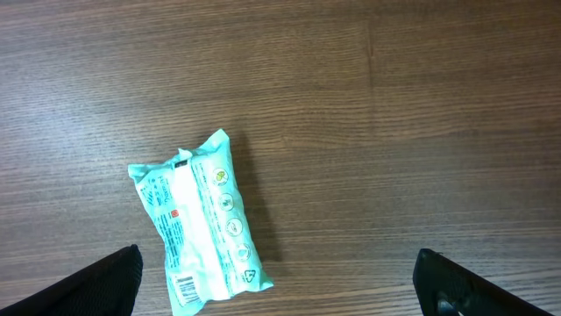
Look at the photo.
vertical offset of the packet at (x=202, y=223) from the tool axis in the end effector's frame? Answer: Down: 5.8 centimetres.
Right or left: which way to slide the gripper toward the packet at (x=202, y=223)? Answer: Left.
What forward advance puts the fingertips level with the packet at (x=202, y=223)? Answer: 9.5 centimetres.
